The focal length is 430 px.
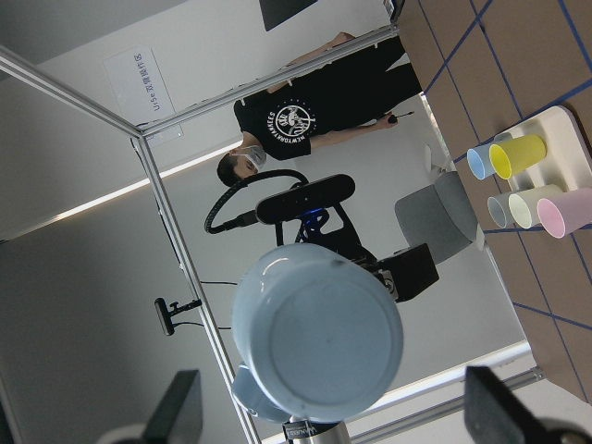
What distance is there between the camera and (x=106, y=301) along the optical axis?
2.567 metres

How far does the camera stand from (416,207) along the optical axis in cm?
231.4

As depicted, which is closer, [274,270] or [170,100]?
[274,270]

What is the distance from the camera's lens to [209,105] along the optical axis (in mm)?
1405

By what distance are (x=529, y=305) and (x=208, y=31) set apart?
2343mm

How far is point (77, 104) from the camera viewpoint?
1.013 metres

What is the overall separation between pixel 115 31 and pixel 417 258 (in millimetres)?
2917

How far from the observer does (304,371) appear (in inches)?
9.30

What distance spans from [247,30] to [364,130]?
1.003 metres

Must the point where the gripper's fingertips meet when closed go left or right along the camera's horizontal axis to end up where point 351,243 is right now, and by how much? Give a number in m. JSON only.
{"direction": "right", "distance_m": 0.031}

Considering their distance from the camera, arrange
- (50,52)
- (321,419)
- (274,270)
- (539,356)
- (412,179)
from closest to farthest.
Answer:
(321,419) < (274,270) < (539,356) < (412,179) < (50,52)

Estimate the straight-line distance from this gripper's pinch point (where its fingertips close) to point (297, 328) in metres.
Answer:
0.078

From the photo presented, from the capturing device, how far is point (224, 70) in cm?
263.6

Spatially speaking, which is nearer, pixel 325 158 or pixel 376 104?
pixel 376 104

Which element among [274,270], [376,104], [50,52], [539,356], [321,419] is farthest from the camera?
[50,52]

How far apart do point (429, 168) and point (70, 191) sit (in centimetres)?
216.2

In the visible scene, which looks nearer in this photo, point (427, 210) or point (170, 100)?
point (427, 210)

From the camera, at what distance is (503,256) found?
128.5 cm

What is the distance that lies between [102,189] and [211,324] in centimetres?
163.2

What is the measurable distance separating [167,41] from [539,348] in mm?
2553

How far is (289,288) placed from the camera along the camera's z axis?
23.8cm

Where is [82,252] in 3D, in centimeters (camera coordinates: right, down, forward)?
(-132.3, 20.4, 258.5)

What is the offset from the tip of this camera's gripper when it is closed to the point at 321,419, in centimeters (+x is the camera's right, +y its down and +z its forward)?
(0.0, 5.0, 7.6)

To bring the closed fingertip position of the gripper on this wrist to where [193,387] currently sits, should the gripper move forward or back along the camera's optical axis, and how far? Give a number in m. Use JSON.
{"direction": "back", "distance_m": 0.028}

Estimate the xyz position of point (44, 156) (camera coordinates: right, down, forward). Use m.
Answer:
(-1.579, -0.385, 2.623)

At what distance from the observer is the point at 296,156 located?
7.710ft

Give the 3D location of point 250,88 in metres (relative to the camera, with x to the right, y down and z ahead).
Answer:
(-0.169, -0.433, 1.413)
